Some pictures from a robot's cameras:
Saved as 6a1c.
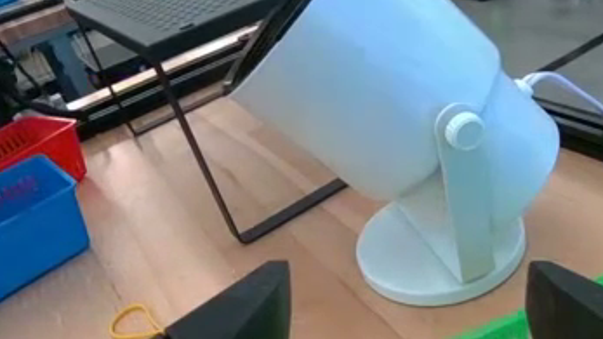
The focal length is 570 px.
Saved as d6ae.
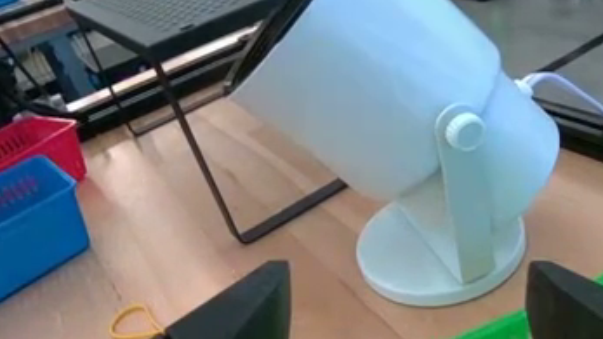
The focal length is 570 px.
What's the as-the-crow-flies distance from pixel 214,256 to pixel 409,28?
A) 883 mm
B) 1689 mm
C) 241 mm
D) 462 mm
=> C
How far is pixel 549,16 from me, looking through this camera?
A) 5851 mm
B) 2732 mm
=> B
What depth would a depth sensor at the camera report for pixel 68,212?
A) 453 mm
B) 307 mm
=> A
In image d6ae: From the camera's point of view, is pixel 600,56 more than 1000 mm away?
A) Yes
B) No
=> A
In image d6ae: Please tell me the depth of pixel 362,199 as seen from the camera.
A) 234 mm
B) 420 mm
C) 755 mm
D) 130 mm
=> B
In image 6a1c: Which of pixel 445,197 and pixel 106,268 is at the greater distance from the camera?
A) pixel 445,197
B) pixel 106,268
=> B
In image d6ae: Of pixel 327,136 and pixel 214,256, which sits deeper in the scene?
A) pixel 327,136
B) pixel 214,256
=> B
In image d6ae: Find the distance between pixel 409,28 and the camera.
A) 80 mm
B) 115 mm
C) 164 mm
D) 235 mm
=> D
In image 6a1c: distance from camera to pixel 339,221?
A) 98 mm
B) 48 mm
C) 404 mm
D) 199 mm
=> C
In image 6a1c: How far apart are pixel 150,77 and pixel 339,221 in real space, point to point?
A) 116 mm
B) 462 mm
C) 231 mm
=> B
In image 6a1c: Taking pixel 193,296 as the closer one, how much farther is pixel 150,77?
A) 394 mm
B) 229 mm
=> A
